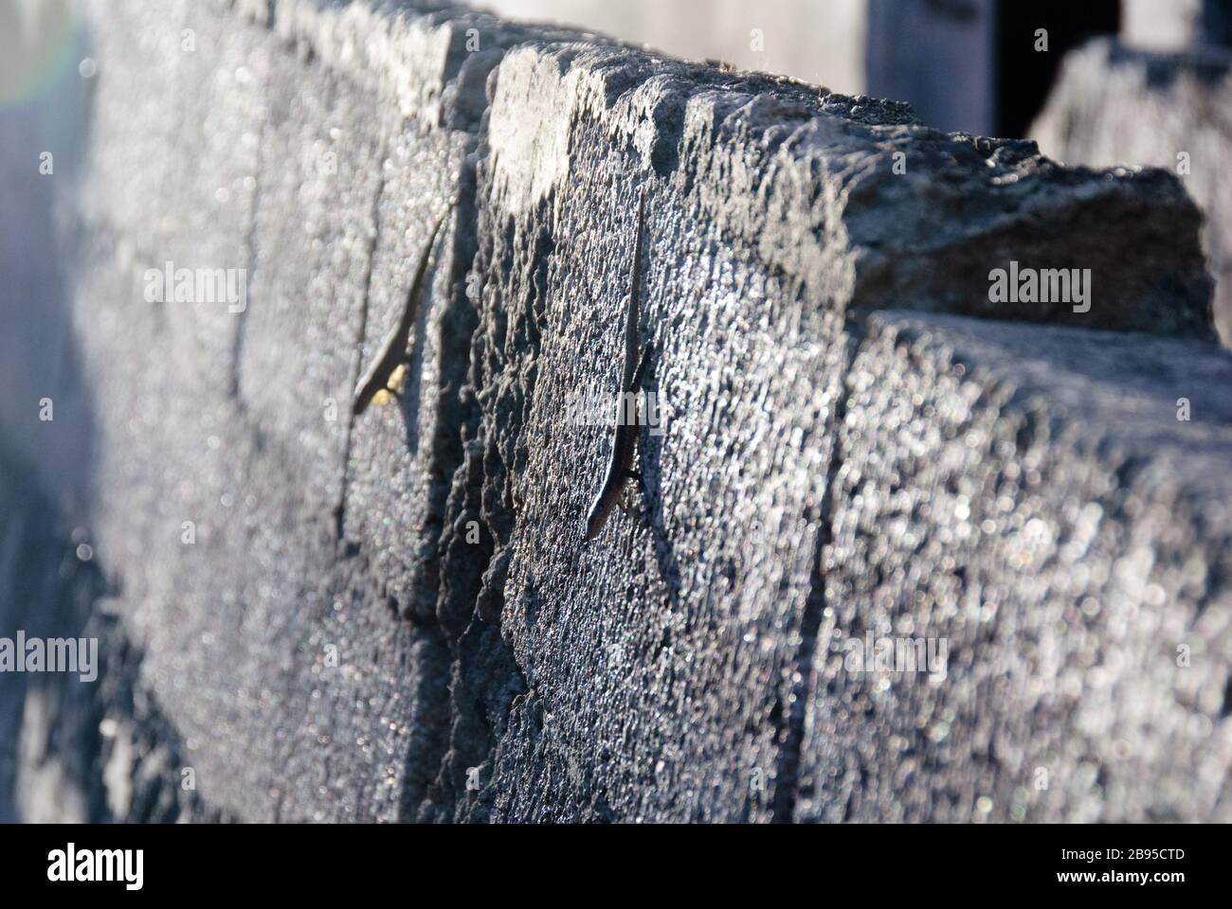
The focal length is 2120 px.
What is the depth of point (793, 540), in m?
0.731
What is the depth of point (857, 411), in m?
0.704
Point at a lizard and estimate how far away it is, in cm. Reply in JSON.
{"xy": [627, 387], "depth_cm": 85.6}
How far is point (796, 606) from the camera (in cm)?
72.8
